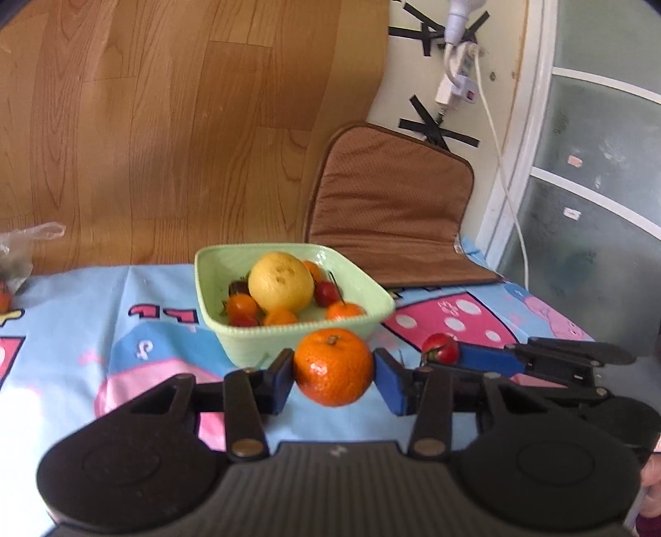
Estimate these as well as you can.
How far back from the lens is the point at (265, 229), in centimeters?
approx. 48.7 cm

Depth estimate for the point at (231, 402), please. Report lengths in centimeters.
approx. 7.9 cm

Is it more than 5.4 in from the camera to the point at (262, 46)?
yes

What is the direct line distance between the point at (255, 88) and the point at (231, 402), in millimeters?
approx. 410 mm

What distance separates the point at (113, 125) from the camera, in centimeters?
approx. 28.9 cm

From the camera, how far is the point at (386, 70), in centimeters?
approx. 42.7 cm

